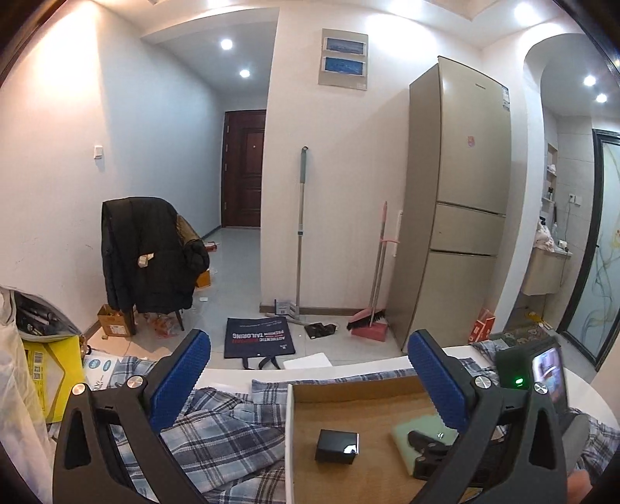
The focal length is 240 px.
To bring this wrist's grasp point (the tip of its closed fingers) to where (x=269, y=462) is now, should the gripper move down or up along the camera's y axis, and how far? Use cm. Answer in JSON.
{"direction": "down", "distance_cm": 17.7}

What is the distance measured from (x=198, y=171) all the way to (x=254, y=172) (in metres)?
1.124

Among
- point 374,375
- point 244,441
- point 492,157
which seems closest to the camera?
point 244,441

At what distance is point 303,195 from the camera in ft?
4.815

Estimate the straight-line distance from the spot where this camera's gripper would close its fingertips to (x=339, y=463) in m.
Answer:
0.183

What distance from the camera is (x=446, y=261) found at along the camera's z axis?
112.9 cm

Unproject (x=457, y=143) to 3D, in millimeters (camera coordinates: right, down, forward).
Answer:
(737, -588, 912)

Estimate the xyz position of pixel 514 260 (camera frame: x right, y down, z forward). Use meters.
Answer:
(1.423, -0.010, 1.199)

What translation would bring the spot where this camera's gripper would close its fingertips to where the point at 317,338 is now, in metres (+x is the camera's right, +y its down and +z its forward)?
(0.050, 0.466, 1.371)

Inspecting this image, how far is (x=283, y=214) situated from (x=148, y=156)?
158.5cm

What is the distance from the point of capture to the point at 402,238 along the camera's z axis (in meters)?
1.499

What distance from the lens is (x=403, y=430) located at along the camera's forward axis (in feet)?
0.702

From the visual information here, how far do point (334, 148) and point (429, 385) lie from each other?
1520mm

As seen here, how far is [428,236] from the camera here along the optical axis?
3.720 feet

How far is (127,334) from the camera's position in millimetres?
1215

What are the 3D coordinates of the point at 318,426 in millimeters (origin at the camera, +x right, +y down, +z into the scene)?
(10, 193, 231)

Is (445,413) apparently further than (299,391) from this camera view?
No

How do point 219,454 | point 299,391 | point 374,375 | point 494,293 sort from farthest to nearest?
point 494,293 → point 374,375 → point 299,391 → point 219,454

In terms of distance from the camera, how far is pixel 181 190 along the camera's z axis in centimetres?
257.7

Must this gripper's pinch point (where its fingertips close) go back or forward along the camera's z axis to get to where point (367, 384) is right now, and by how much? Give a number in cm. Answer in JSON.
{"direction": "forward", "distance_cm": 12.8}

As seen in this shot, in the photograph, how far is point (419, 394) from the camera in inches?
10.63

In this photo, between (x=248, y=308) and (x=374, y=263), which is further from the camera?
(x=248, y=308)

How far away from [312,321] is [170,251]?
1.061 metres

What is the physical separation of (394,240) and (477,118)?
96.7 cm

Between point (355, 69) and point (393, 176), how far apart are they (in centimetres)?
80.3

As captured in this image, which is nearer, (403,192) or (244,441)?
(244,441)

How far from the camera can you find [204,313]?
65.46 inches
